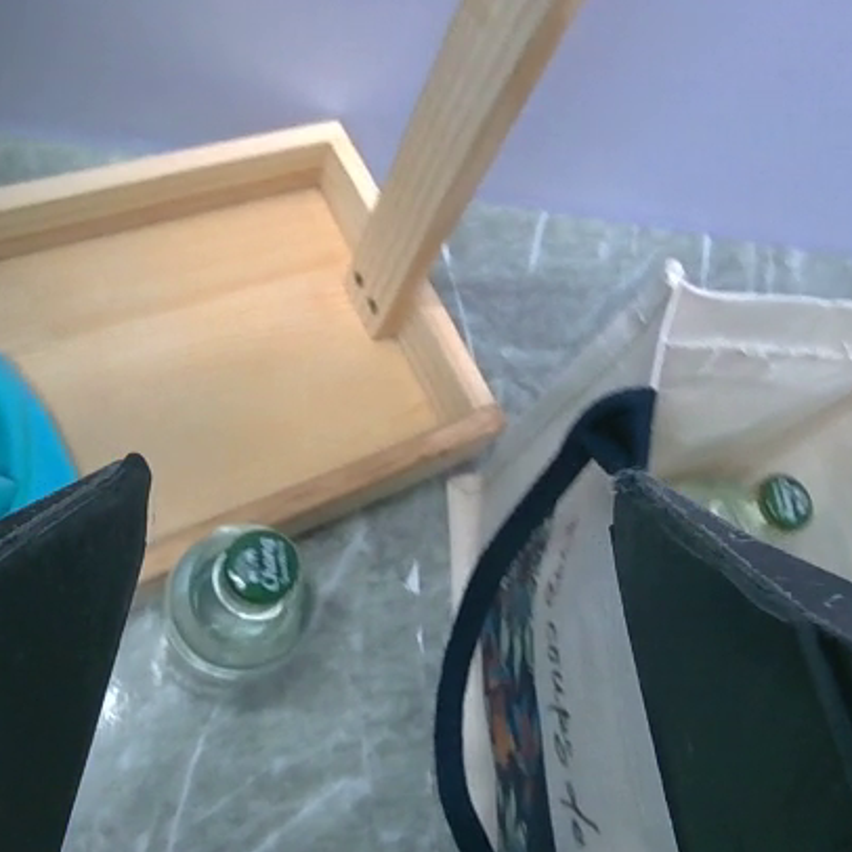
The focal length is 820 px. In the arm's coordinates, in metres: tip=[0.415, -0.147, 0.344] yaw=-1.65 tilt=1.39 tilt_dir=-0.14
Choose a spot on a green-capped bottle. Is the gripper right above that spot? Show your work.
Green-capped bottle: at (238, 597)
Where the gripper would land: (228, 673)
Error right in the picture ≈ -0.004 m
Error up in the picture ≈ 0.019 m
Picture right, in the arm's axes = (cos(yaw), sin(yaw)) = (cos(-1.65), sin(-1.65)) = (-0.079, -0.997)
Picture up, in the arm's axes = (-sin(yaw), cos(yaw)) = (0.997, -0.079)
Move = error right × picture right + error up × picture up = -0.004 × (-0.079, -0.997) + 0.019 × (0.997, -0.079) = (0.019, 0.002) m
Goal = tip + move = (0.415, -0.147) + (0.019, 0.002) = (0.434, -0.145) m
Length of the move = √(0.019² + 0.002²) = 0.019 m
Lined up (within 0.02 m)? 0.019 < 0.02, so yes
